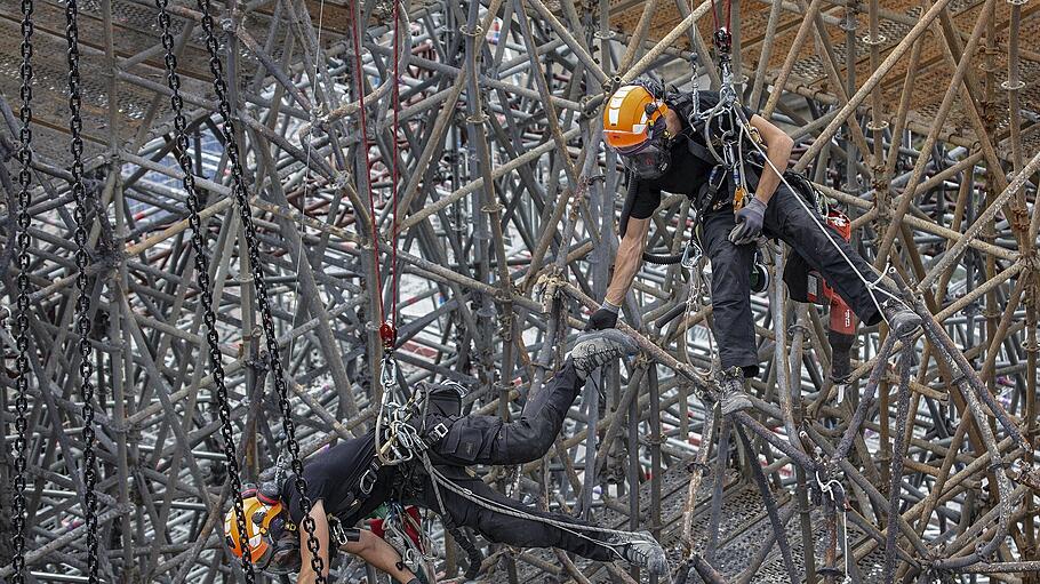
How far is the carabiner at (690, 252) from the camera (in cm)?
1232.0
